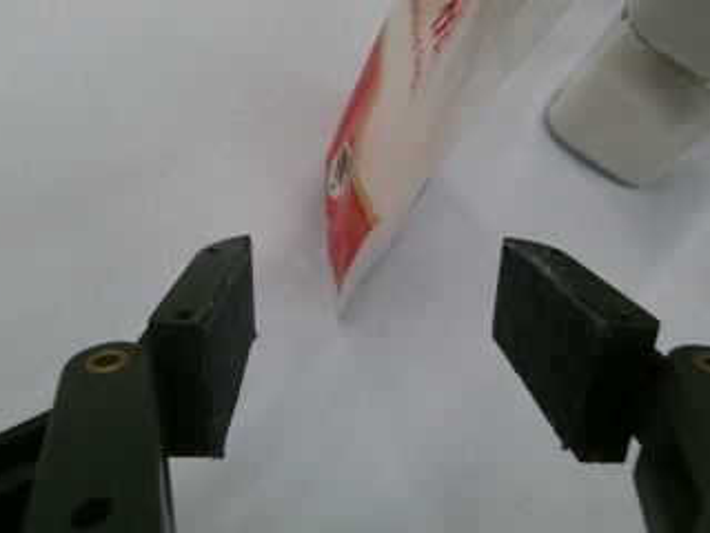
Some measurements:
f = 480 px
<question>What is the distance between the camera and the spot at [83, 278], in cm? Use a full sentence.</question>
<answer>The spot at [83, 278] is at a depth of 17.5 centimetres.</answer>
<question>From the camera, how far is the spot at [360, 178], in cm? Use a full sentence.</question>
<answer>The z-distance from the camera to the spot at [360, 178] is 15.2 centimetres.</answer>
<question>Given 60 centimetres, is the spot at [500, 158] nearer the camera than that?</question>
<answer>yes</answer>
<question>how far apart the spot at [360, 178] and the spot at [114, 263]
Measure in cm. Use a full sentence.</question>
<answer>The distance from the spot at [360, 178] to the spot at [114, 263] is 10.2 centimetres.</answer>
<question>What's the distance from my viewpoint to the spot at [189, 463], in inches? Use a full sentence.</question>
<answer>The z-distance from the camera to the spot at [189, 463] is 6.1 inches.</answer>
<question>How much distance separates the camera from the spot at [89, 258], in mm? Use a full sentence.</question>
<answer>The range from the camera to the spot at [89, 258] is 178 millimetres.</answer>
